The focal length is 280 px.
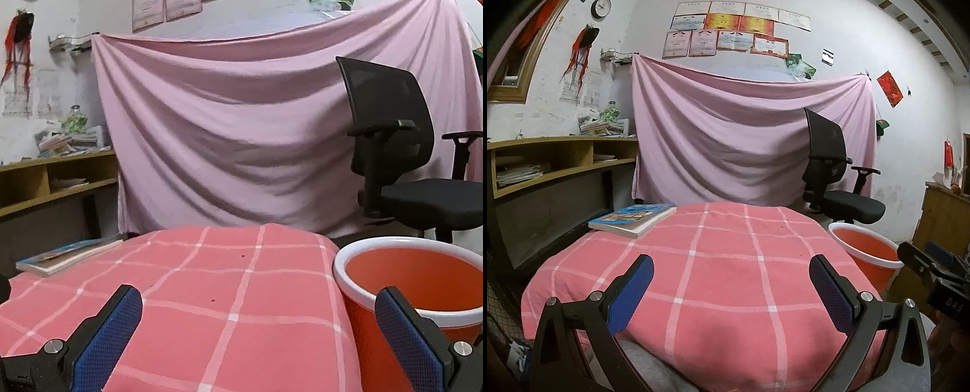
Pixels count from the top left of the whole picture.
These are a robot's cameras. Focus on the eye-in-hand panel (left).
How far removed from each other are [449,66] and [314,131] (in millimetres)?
766

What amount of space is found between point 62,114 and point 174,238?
1287 mm

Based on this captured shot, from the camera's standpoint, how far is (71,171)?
112.9 centimetres

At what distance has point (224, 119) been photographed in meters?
1.186

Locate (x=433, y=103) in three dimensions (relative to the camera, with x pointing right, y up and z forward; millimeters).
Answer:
(855, 429, 996)

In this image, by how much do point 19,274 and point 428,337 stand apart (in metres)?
0.555

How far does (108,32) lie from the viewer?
4.199ft

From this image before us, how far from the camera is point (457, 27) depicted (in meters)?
0.868

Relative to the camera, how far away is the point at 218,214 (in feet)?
4.103

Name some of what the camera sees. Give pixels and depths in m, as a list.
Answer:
- black office chair [433,197]: 0.652 m

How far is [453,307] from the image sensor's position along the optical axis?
35.5cm

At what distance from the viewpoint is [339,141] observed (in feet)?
3.654

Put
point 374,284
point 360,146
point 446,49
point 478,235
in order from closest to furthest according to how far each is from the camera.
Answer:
point 374,284 < point 360,146 < point 446,49 < point 478,235

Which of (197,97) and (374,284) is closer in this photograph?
(374,284)

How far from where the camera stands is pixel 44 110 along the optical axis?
1145 mm

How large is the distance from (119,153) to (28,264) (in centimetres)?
91.4

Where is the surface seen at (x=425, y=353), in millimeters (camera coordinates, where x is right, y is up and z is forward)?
(54, -46, 59)

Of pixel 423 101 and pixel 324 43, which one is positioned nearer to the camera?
pixel 423 101
